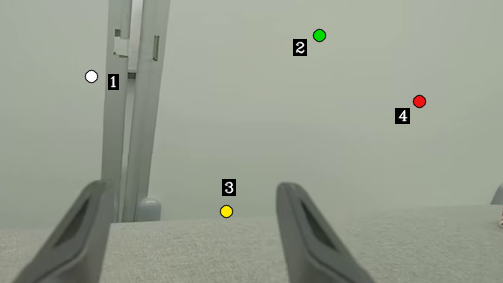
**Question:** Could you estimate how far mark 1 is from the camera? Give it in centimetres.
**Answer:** Roughly 56.8 cm

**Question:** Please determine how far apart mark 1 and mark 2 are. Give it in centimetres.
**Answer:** Roughly 37.2 cm

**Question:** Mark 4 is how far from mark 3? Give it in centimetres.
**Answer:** Roughly 43.9 cm

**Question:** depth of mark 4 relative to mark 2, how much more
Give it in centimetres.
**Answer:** Roughly 16.4 cm

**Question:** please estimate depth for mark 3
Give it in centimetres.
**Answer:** Roughly 75.0 cm

